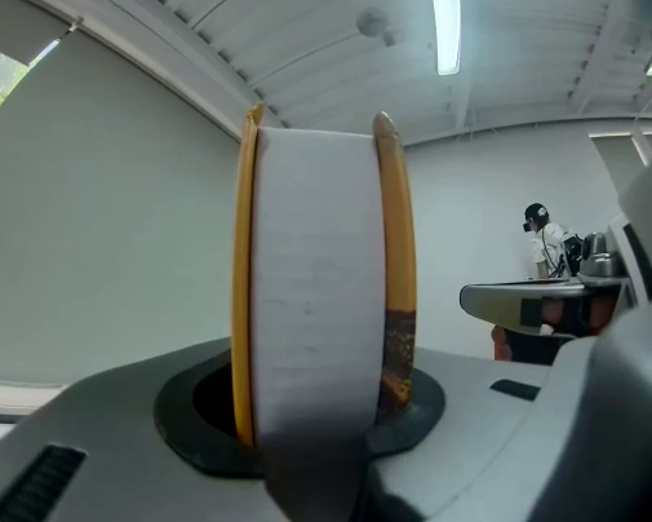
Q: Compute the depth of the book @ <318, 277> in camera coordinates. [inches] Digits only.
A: 3.0
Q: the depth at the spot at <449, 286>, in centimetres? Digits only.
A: 186.4
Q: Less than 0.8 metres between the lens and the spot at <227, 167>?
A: no
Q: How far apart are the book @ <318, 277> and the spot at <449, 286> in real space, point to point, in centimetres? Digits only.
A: 220.2
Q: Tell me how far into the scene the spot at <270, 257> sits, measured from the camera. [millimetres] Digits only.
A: 73
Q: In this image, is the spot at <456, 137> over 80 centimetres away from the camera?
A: yes
